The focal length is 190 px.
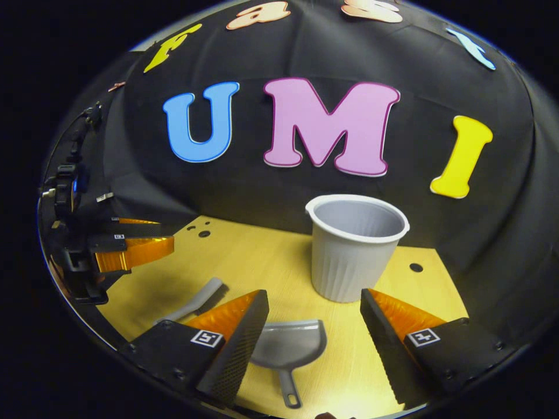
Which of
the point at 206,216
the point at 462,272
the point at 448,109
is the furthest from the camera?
the point at 206,216

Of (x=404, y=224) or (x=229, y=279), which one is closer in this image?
(x=404, y=224)

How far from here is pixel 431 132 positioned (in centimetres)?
31.8

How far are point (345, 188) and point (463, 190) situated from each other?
1.310 feet

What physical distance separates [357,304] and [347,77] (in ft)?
2.15

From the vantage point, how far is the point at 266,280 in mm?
498

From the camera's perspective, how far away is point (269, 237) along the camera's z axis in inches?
28.19

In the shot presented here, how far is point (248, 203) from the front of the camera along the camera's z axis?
2.300 ft

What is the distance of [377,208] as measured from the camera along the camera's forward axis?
0.46m

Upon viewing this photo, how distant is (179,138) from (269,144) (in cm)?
37.4

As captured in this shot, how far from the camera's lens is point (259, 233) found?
29.44 inches

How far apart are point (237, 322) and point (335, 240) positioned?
0.878 feet

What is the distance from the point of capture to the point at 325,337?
0.29m

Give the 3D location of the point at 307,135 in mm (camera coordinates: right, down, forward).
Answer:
(68, -226, 457)

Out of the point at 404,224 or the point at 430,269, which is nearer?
the point at 404,224

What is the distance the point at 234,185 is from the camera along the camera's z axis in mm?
665

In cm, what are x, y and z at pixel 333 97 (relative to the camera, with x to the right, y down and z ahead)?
(12.0, -32.1, 37.1)

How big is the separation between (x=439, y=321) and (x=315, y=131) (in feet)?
1.62

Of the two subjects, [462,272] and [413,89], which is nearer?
[413,89]

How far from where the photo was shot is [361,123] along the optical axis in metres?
0.39

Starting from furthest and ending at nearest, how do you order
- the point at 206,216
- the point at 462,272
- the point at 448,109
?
the point at 206,216 → the point at 462,272 → the point at 448,109

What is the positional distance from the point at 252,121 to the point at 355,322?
0.66 meters

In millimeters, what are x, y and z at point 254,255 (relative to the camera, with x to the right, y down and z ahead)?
(-87, 175, 608)
